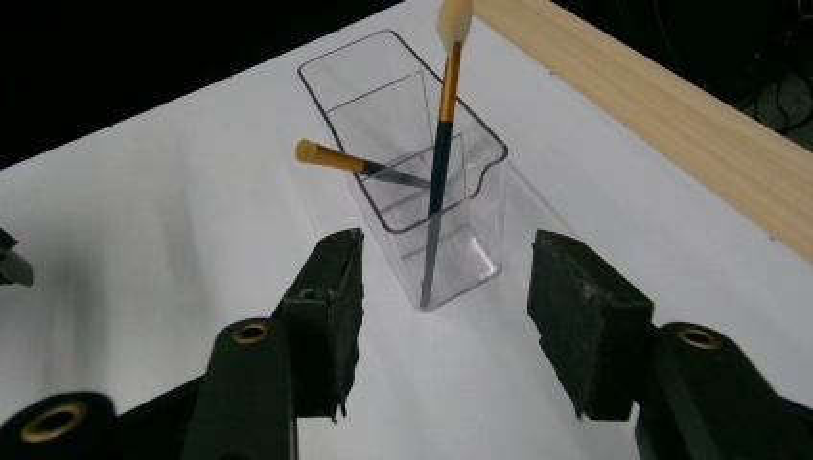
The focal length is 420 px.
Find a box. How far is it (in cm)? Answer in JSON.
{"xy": [451, 252], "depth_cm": 21.2}
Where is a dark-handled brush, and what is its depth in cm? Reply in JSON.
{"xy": [441, 144], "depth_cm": 20.9}
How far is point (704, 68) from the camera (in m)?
1.210
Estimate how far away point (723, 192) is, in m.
0.298
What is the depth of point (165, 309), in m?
0.285
